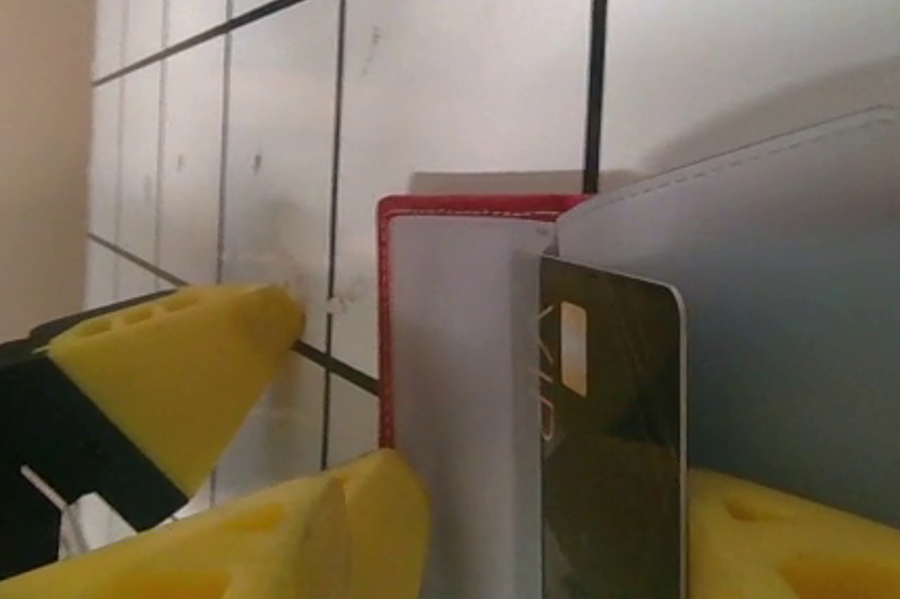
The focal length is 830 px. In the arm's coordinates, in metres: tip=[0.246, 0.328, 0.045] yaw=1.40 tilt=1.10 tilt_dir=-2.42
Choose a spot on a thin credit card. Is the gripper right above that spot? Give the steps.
Thin credit card: at (614, 329)
Spot straight below the gripper: (604, 499)
Offset right in the image ≈ 0.003 m
Offset up in the image ≈ 0.021 m
Image right, in the arm's axes = (cos(yaw), sin(yaw)) = (cos(1.40), sin(1.40)) = (0.170, 0.985)
Image up, in the arm's axes = (-sin(yaw), cos(yaw)) = (-0.985, 0.170)
Move = offset right × image right + offset up × image up = 0.003 × (0.170, 0.985) + 0.021 × (-0.985, 0.170) = (-0.020, 0.007) m
New position = tip + move = (0.246, 0.328) + (-0.020, 0.007) = (0.226, 0.335) m
Length of the move = √((-0.020)² + 0.007²) = 0.021 m
Lined up (within 0.02 m)? 0.021 ≥ 0.02, so no
